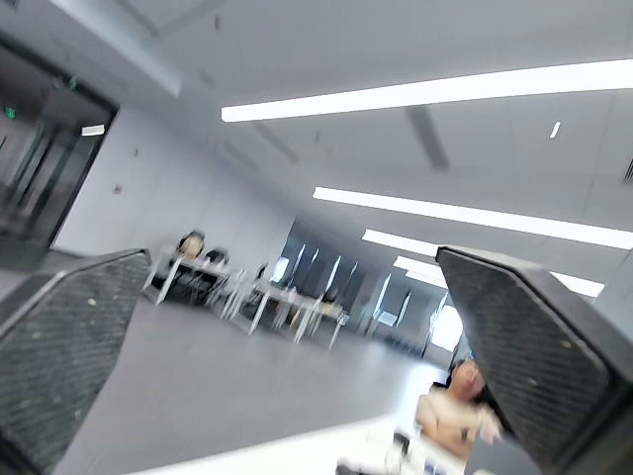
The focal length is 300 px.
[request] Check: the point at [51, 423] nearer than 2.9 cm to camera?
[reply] No
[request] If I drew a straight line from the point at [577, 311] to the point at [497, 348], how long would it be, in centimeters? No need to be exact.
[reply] About 2 cm
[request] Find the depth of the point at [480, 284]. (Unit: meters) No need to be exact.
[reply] About 0.07 m
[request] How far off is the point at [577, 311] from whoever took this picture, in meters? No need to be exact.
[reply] About 0.05 m
